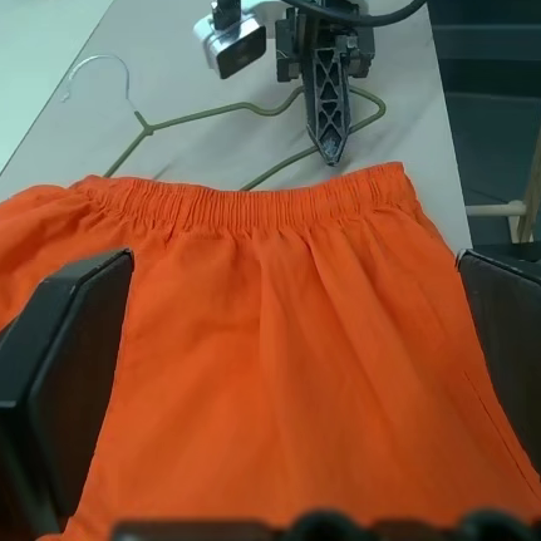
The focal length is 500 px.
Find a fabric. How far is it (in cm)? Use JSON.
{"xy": [301, 370], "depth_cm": 24.9}
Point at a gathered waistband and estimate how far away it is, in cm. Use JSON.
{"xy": [181, 205], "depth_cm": 32.6}
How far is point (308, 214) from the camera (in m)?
0.302
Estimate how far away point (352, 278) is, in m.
0.271
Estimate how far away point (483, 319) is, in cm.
9.5
